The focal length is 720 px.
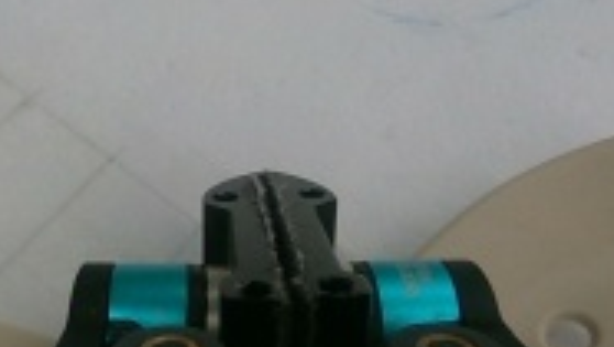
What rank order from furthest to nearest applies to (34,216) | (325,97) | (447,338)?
1. (325,97)
2. (34,216)
3. (447,338)

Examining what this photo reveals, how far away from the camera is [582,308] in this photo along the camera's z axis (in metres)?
0.110

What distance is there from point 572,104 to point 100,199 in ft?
0.301

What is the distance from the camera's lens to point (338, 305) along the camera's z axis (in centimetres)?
7.3

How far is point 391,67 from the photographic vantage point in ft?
0.469

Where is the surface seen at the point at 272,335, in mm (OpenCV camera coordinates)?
(-4, 16, 73)

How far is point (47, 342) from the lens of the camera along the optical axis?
100mm

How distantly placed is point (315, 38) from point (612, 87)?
5.9 cm

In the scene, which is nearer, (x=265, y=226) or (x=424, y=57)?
(x=265, y=226)

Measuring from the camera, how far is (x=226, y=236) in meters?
0.089

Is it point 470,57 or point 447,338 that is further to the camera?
point 470,57

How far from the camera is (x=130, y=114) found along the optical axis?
0.410ft

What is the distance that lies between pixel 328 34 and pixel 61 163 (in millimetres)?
58

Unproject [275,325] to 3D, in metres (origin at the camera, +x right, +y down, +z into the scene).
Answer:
(-0.003, 0.015, 0.073)

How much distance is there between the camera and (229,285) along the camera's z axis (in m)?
0.075

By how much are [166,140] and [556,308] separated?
6.7 centimetres

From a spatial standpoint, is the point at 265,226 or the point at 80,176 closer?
the point at 265,226

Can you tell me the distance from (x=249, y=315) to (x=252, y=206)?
2.1 cm

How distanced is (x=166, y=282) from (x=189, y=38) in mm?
70

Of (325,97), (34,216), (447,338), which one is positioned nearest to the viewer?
(447,338)

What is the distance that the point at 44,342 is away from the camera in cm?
10.0

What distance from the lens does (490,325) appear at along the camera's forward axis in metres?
0.080

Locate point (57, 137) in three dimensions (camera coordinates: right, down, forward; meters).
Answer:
(-0.043, -0.006, 0.120)
